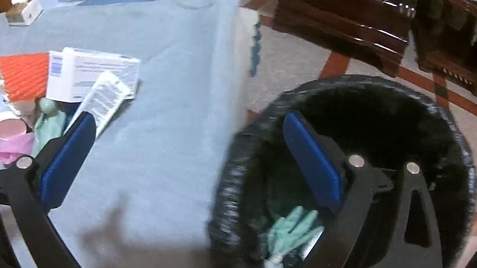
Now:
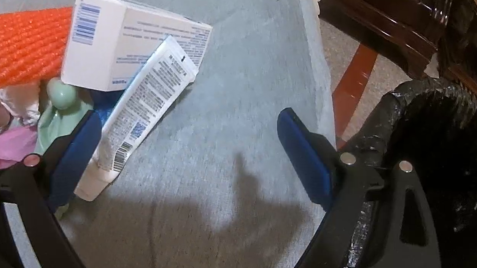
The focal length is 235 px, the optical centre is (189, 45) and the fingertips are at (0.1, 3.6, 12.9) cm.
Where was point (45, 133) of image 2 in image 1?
[39, 132]
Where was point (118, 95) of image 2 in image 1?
[77, 105]
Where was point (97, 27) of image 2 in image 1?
[62, 67]
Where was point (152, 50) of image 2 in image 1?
[96, 78]
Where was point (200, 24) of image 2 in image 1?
[130, 59]
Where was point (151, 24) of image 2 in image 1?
[94, 63]
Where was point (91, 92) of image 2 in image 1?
[63, 104]
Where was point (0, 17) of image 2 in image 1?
[10, 58]
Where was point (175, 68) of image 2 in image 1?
[113, 89]
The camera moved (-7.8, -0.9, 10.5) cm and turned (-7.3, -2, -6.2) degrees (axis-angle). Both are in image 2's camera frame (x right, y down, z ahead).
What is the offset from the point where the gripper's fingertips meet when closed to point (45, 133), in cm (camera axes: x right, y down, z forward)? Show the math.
Same point in image 1: (39, 132)
Lens distortion: too large to triangulate
Depth by eye: about 14.0 cm
Right of the camera: about -10.6 cm
Down from the camera: about 6.4 cm
Offset = (right, down, depth) - fingertips = (-10.6, 6.4, 14.0) - (0.1, 3.6, 12.9) = (-10.7, 2.8, 1.1) cm
Between the fingers? no
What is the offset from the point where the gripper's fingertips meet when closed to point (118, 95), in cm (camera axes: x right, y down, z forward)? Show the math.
Same point in image 1: (77, 105)
Lens distortion: too large to triangulate
Depth by eye: about 15.3 cm
Right of the camera: about -4.9 cm
Down from the camera: about 3.4 cm
Offset = (right, down, depth) - fingertips = (-4.9, 3.4, 15.3) - (0.1, 3.6, 12.9) = (-5.0, -0.2, 2.4) cm
Between the fingers? no
